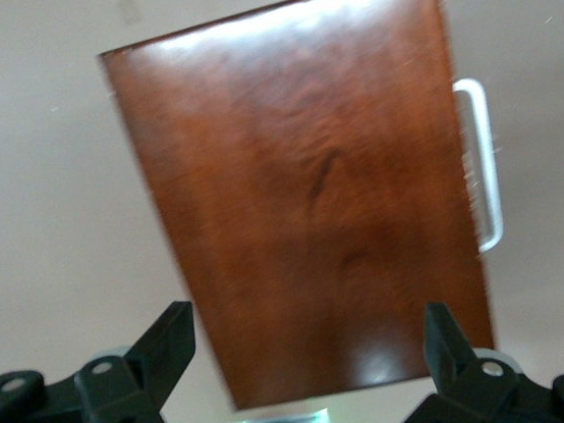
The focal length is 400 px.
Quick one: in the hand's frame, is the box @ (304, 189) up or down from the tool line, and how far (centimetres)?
4.3 centimetres up
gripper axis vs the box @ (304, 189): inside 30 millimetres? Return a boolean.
false
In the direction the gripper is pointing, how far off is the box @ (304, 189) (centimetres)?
15.9 centimetres
